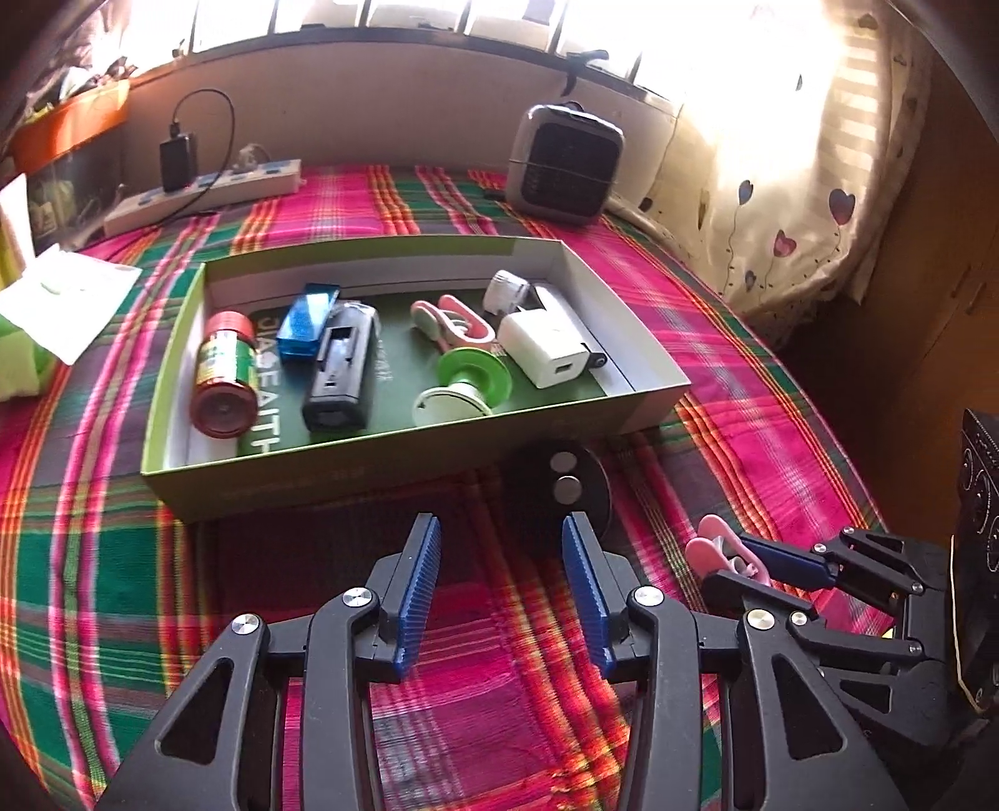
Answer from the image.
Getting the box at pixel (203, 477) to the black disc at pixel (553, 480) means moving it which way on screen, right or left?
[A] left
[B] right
[B] right
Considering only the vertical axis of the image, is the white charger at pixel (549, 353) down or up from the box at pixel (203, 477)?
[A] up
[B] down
[A] up
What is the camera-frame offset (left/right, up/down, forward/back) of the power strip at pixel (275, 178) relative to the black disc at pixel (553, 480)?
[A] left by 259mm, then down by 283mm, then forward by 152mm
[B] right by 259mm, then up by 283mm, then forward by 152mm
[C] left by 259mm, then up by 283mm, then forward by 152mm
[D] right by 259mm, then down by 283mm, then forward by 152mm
[C] left by 259mm, then up by 283mm, then forward by 152mm
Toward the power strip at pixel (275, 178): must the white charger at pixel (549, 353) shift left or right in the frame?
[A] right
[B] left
[B] left
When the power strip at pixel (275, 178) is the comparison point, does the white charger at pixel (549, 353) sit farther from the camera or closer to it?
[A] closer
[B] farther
[A] closer
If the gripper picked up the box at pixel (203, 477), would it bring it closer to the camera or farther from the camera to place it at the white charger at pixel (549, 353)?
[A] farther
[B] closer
[A] farther
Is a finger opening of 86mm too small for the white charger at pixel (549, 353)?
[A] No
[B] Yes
[A] No
